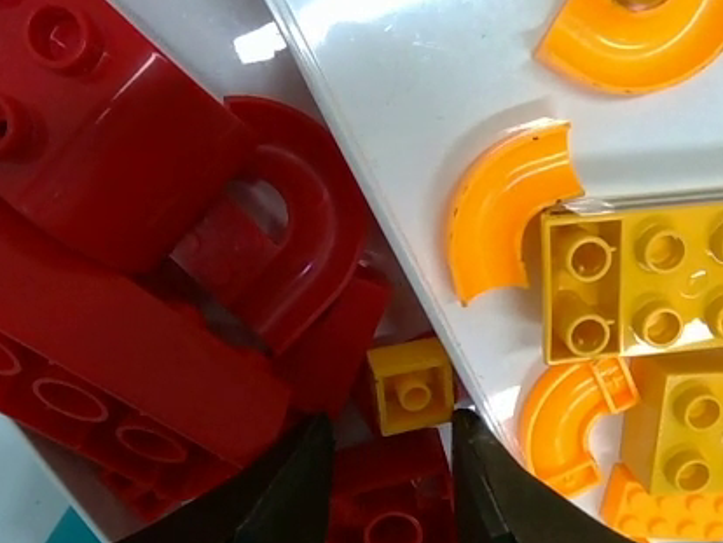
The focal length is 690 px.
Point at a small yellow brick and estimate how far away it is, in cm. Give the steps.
Position in the image: (409, 384)
Endpoints: (405, 343), (422, 429)
Size in the image = sqrt((422 - 405)**2 + (429 - 343)**2) = 88 px
Physical size ~ 1.9 cm
Distance = focal length * physical size / size in the image = 690 * 1.9 / 88 = 14.9 cm
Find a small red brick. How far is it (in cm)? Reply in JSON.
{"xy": [392, 515], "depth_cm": 15.8}
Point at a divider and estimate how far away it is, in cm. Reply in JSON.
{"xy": [311, 70], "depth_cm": 13.9}
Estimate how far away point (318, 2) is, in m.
0.137
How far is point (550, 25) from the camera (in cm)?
14.1
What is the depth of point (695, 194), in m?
0.155
